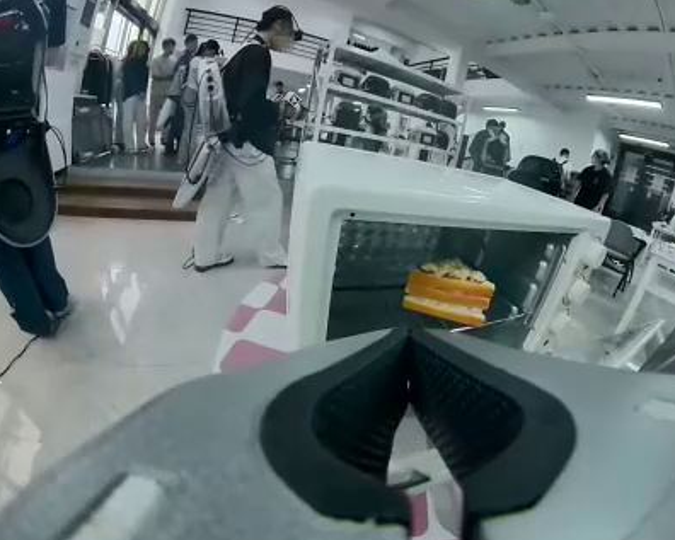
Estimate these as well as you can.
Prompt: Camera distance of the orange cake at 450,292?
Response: Approximately 30.9 cm.

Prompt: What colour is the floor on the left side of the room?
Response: The floor there is a shiny white or pale grey.

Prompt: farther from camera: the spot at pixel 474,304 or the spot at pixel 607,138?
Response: The spot at pixel 607,138.

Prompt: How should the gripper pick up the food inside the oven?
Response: Gently, with a light squeeze on its sides.

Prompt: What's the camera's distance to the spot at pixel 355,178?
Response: Approximately 17.9 cm.

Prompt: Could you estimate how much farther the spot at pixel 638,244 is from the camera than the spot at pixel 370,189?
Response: Approximately 133.3 cm.

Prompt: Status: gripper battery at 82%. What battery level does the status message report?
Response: 82%.

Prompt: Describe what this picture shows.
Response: A gripper with dark fingers faces an open white toaster oven holding a slice of layered cake, in a bright room where several people are standing around.

